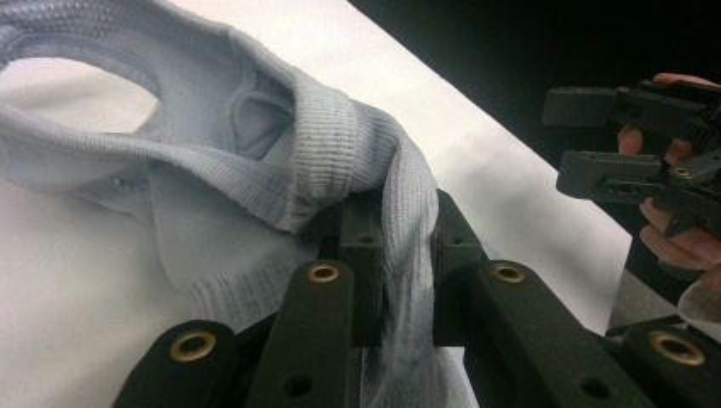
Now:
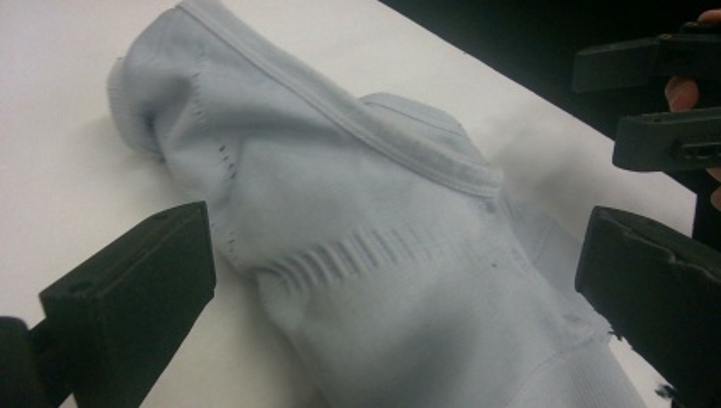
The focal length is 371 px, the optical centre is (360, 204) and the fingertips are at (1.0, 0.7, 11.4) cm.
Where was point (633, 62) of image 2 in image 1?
[595, 105]
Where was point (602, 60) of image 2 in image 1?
[570, 100]
